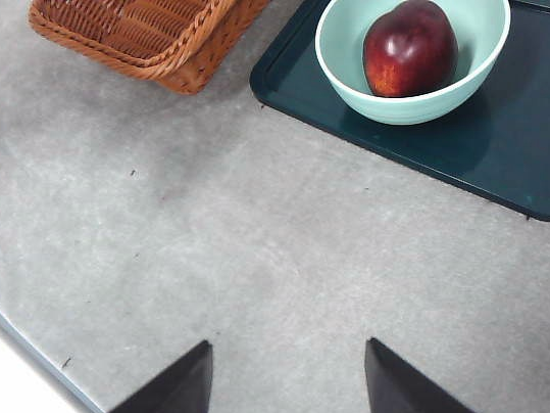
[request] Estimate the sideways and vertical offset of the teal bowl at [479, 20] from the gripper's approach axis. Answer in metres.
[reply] Right: 0.129 m, then up: 0.099 m.
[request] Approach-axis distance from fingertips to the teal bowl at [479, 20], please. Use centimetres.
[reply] 24.1 cm.
